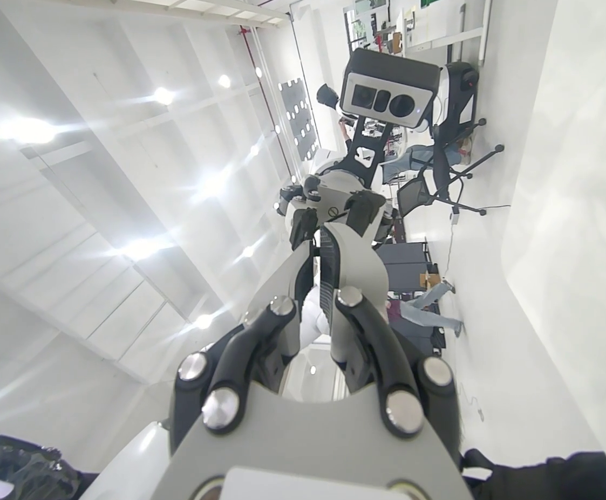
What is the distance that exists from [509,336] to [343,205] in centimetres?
237.2

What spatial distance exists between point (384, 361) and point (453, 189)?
3370 mm

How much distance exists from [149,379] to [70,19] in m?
4.444

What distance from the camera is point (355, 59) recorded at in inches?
6.29

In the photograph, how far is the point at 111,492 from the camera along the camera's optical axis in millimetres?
328

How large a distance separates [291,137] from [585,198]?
629.1cm

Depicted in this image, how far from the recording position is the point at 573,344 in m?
0.247

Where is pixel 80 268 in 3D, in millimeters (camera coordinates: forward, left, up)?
(2885, 2519, -197)

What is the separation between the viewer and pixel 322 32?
16.105 feet

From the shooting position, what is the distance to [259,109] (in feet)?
17.064

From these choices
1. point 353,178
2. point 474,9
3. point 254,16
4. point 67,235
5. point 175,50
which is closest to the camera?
point 353,178

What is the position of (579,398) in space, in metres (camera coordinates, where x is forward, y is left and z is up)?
(0.246, -0.292, -0.157)

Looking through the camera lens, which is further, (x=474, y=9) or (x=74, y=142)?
(x=74, y=142)

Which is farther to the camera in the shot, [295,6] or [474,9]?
[295,6]

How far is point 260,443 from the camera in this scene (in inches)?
2.24

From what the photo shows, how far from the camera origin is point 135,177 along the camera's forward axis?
127.20 inches

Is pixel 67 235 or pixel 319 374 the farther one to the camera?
pixel 319 374

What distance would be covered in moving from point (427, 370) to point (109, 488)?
472 mm

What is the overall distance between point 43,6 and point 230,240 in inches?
135.17

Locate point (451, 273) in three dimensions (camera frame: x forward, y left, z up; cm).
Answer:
(337.4, -215.3, -32.9)

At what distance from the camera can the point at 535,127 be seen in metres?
0.276

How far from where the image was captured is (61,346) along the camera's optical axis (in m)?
2.776

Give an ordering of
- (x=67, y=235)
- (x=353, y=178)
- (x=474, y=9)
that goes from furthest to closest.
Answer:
1. (x=67, y=235)
2. (x=474, y=9)
3. (x=353, y=178)
